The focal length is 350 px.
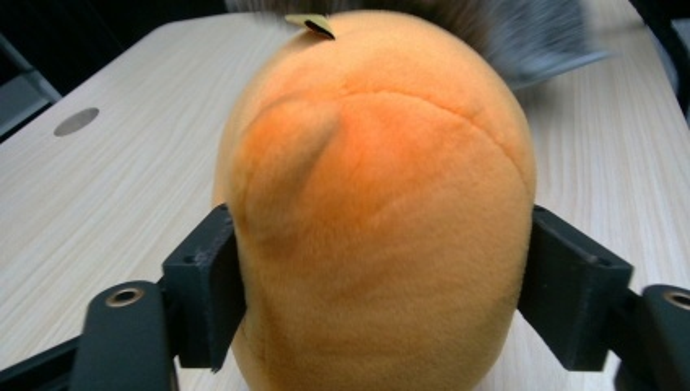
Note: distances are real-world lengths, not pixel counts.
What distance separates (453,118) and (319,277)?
1.56 inches

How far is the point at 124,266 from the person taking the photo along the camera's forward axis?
217 millimetres

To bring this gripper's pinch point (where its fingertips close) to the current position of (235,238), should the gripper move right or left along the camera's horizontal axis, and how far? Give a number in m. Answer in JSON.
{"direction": "left", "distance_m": 0.033}

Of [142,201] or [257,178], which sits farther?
[142,201]

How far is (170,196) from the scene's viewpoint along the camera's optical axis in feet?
0.829

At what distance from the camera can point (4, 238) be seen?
267 mm

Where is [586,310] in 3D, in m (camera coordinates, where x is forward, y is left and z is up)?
(0.068, -0.047, -0.022)

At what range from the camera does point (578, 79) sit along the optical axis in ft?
0.769

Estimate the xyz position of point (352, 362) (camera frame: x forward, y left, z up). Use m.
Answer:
(0.071, -0.001, -0.034)

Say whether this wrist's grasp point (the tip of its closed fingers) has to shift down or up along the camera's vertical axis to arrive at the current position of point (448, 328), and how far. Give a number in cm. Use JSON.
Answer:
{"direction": "down", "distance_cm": 1.9}

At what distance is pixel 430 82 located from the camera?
0.068 metres

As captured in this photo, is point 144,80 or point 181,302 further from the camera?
point 144,80

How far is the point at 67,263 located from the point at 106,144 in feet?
0.464

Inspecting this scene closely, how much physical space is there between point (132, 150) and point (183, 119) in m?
0.051

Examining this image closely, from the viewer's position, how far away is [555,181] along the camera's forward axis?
18.4 centimetres

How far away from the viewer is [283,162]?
6.4 cm

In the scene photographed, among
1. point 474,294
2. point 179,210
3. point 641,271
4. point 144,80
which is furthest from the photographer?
point 144,80

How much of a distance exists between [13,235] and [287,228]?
31.3 centimetres

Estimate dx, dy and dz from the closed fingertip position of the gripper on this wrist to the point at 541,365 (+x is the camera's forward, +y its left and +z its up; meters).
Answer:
(0.018, -0.064, -0.056)

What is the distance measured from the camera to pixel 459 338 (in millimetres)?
71

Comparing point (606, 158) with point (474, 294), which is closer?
point (474, 294)

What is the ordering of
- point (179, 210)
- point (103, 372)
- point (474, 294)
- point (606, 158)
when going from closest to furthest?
1. point (103, 372)
2. point (474, 294)
3. point (606, 158)
4. point (179, 210)

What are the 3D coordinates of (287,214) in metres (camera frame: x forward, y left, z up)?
(0.067, 0.011, -0.003)

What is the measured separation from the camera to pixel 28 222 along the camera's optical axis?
27.4 cm

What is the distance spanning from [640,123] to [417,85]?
20.1 cm

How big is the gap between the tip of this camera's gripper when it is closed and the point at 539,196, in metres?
0.113

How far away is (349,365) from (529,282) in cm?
4.8
